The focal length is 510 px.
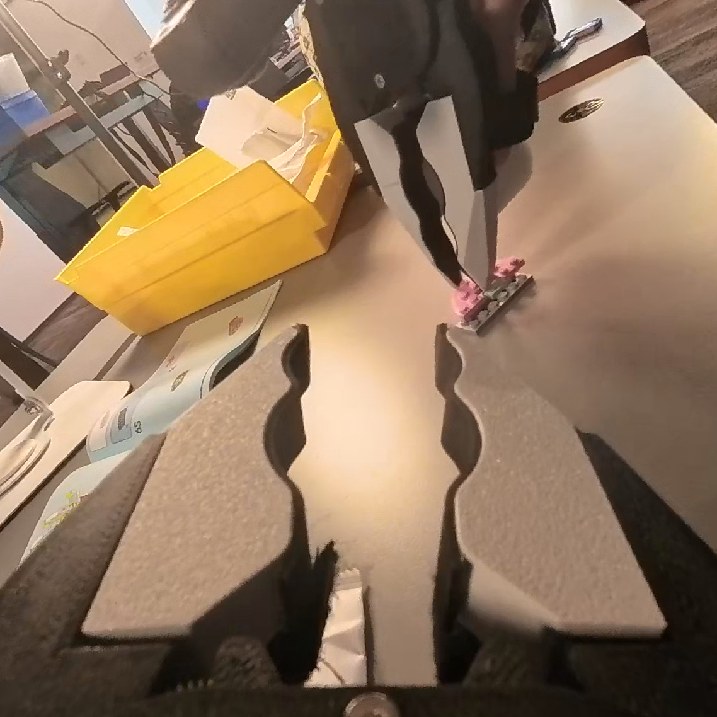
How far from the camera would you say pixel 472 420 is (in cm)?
9.7

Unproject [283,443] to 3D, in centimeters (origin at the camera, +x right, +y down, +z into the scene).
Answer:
(-1.4, 1.7, 9.8)

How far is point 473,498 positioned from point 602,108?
431 mm

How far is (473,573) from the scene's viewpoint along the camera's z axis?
0.068 m

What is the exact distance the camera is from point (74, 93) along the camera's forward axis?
0.914 m

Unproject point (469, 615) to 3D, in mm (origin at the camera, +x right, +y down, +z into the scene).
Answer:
(17, 38, 72)

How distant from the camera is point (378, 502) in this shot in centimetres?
21.6

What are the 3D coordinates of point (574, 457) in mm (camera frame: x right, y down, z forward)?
(38, 18, 87)

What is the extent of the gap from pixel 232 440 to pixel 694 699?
7.5 centimetres

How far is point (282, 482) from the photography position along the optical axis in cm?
8.3

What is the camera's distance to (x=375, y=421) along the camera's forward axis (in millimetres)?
258

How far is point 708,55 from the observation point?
1.931m

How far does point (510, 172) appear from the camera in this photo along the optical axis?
255 millimetres

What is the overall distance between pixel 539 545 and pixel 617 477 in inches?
0.85

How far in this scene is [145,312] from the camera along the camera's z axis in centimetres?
57.0
